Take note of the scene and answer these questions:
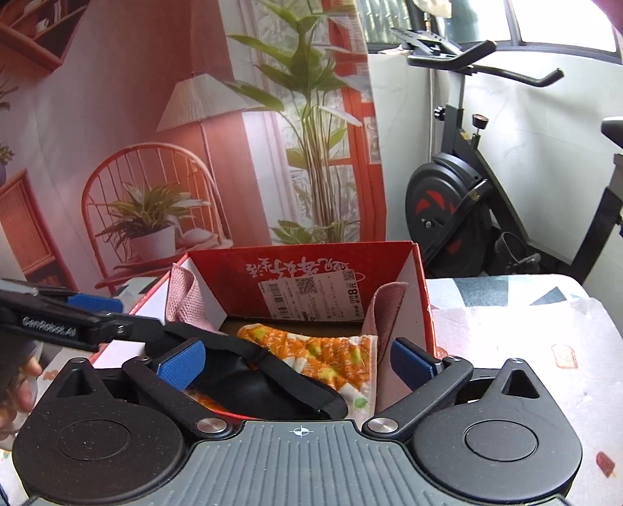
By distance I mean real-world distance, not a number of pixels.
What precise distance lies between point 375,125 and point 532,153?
1.986ft

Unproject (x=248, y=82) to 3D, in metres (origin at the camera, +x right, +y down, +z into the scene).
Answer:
(-0.127, -0.489, 0.630)

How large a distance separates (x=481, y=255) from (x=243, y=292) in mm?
832

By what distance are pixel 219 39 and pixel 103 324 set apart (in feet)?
2.45

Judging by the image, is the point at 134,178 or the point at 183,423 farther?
the point at 134,178

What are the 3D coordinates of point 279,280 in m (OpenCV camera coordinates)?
(-0.024, 0.011, 0.379)

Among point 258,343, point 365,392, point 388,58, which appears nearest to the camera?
point 365,392

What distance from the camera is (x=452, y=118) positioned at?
0.75m

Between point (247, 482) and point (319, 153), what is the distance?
2.697 feet

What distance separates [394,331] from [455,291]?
21.9cm

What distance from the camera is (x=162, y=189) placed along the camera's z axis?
2.316ft

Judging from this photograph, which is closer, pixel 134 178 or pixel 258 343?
pixel 258 343

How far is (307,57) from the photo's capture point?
62.9cm

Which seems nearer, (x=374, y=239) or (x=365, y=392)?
(x=365, y=392)

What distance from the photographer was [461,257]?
0.95m

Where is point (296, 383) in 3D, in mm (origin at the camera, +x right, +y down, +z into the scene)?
(-1, 102, 254)

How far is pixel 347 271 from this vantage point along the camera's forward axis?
0.35 metres

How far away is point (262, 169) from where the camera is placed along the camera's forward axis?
757 mm

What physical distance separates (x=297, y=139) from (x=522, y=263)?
0.65m

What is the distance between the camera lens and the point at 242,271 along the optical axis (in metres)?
0.39

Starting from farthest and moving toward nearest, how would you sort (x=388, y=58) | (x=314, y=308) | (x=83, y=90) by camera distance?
(x=388, y=58) → (x=83, y=90) → (x=314, y=308)

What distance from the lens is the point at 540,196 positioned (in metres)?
0.75

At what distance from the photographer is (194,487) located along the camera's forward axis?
3.8 centimetres
